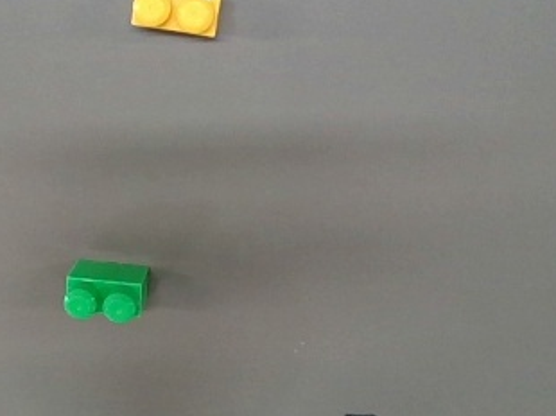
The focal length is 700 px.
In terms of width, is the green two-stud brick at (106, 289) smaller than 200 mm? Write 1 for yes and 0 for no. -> 1
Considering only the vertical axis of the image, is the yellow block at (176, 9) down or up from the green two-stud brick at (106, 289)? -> up
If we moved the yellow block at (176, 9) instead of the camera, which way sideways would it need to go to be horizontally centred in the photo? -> right
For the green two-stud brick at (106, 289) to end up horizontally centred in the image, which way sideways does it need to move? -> right
